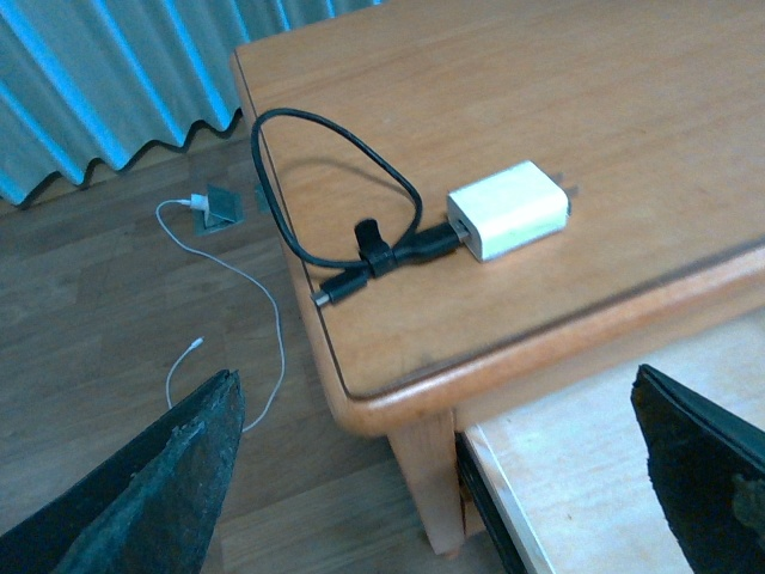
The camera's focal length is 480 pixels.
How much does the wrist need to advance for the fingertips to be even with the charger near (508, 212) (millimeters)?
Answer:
140 mm
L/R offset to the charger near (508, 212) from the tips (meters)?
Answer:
Right 0.052 m
